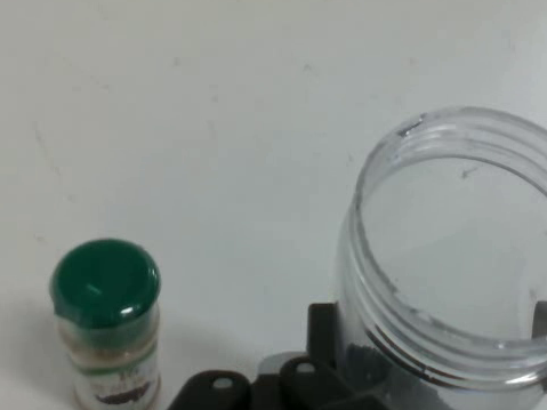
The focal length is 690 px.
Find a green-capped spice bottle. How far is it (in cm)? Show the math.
Position in the image: (107, 331)
Edges: (57, 329), (158, 329)
Apparent span = 158 - 57 = 101 px
Actual span ≈ 3.6 cm
Depth = focal length * actual span / apparent span = 690 * 3.6 / 101 = 24.6 cm
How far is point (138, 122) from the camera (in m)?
0.423
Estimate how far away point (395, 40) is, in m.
0.505
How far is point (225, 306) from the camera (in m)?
0.365
